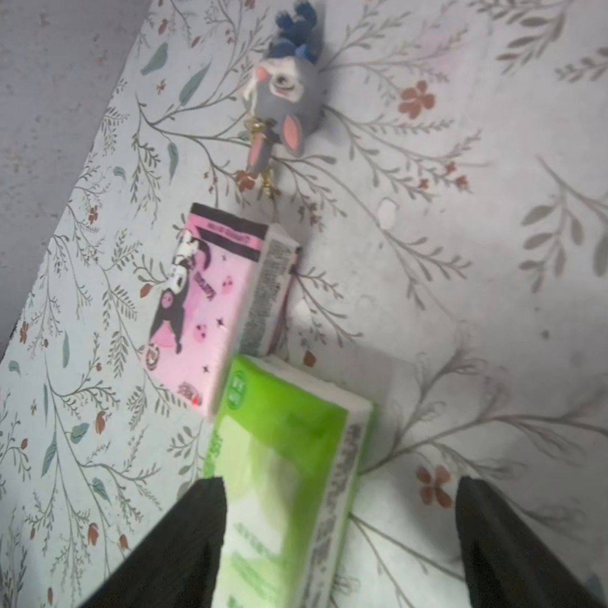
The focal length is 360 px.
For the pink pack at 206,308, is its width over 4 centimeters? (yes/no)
yes

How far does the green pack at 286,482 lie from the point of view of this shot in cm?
It's 10.8 centimeters away.

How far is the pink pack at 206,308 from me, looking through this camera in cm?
14.3 centimeters.

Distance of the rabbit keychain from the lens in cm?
Its depth is about 14.4 centimeters.

